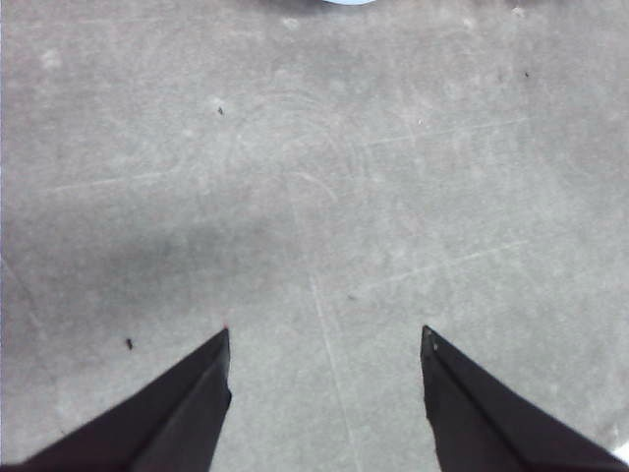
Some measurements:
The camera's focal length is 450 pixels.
Looking through the camera, the spot at <282, 451> is about 0.23 metres away.
The range from the camera to the spot at <125, 87> is 0.23 metres.
The spot at <574, 105> sits 0.33 metres from the camera.
